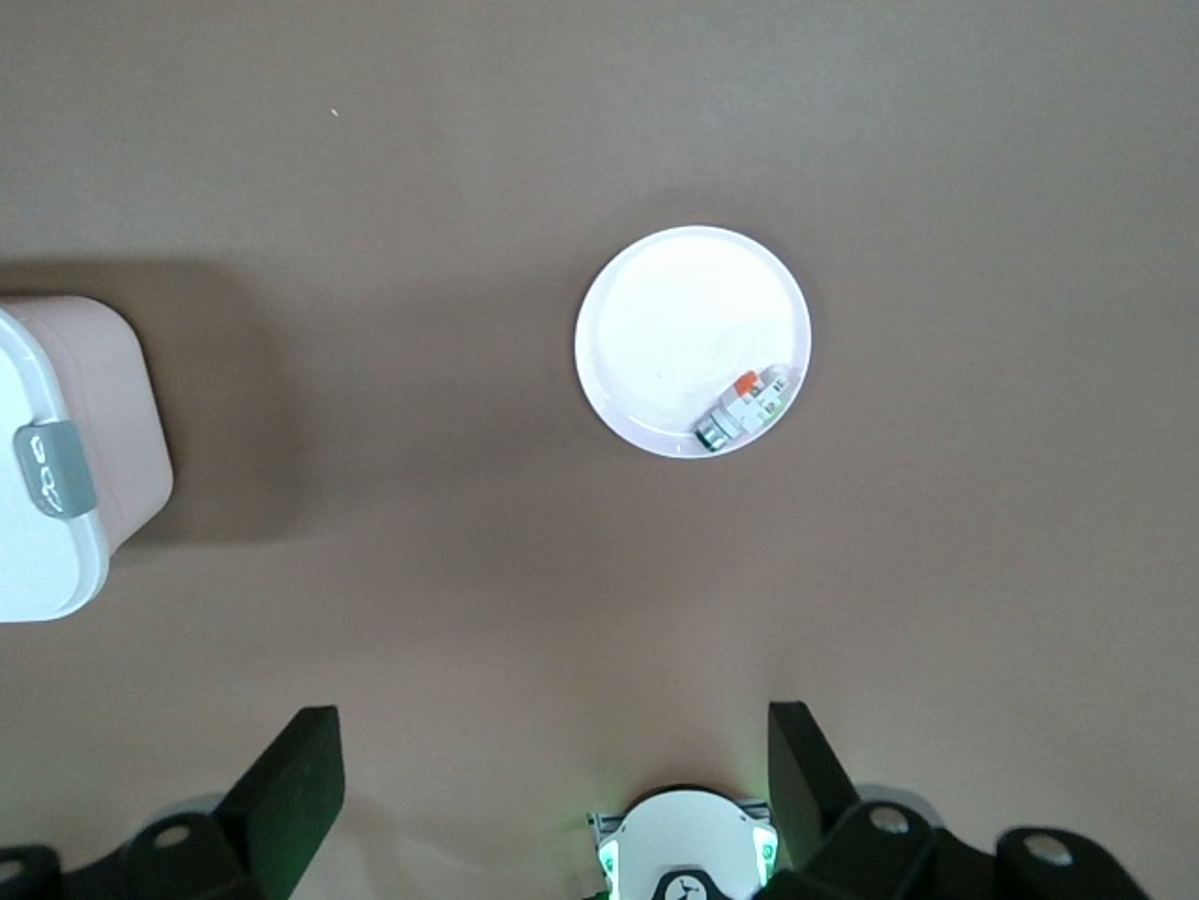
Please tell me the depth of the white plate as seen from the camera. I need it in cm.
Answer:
57.4
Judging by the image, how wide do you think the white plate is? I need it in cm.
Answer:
18.4
